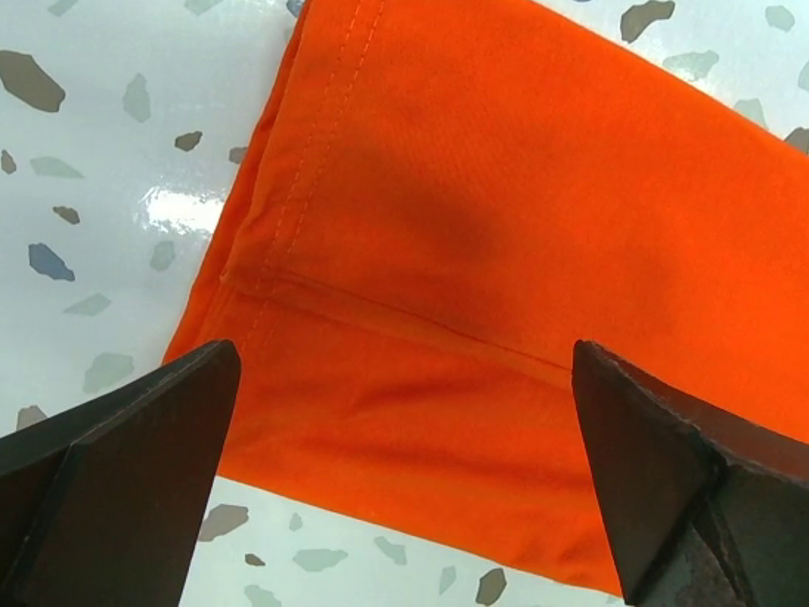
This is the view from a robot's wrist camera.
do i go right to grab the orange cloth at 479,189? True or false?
True.

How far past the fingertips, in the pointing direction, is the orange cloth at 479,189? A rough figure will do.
6 cm from the fingertips.

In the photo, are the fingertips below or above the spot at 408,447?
The fingertips appear above the spot at 408,447 in the photo.

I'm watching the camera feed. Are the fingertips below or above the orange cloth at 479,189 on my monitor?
In the picture, the fingertips are below the orange cloth at 479,189.

